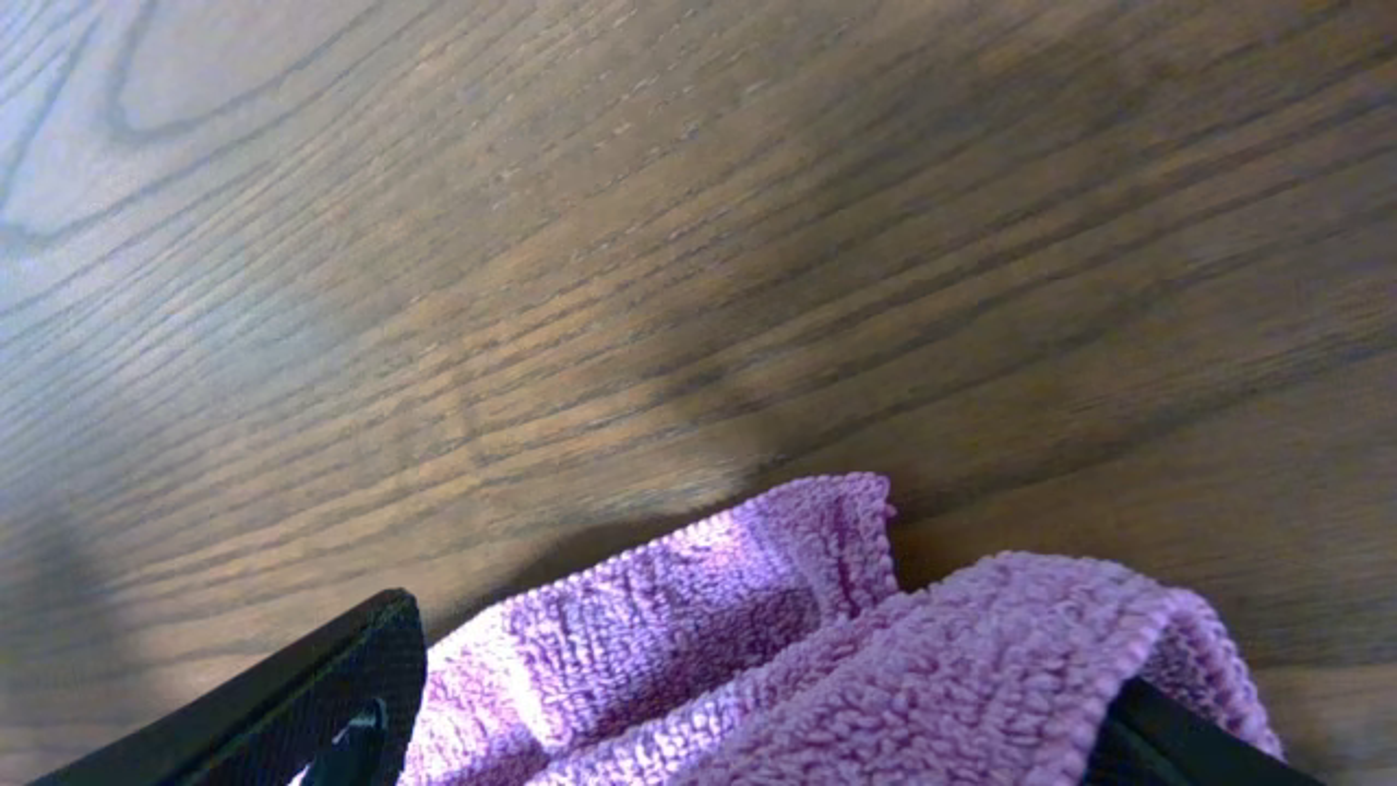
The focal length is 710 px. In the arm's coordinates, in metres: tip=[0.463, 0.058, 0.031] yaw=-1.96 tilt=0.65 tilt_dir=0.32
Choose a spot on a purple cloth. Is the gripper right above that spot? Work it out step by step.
Purple cloth: at (730, 658)
Going straight down, the gripper lands at: (776, 597)
Error right in the picture ≈ -0.009 m
Error up in the picture ≈ -0.012 m
Picture right, in the arm's axes = (cos(yaw), sin(yaw)) = (cos(-1.96), sin(-1.96)) = (-0.379, -0.925)
Picture up, in the arm's axes = (-sin(yaw), cos(yaw)) = (0.925, -0.379)
Move = error right × picture right + error up × picture up = -0.009 × (-0.379, -0.925) + (-0.012) × (0.925, -0.379) = (-0.008, 0.013) m
Goal = tip + move = (0.463, 0.058) + (-0.008, 0.013) = (0.455, 0.071) m
Distance to move = √((-0.008)² + 0.013²) = 0.015 m
Lined up (within 0.02 m)? 0.015 < 0.02, so yes
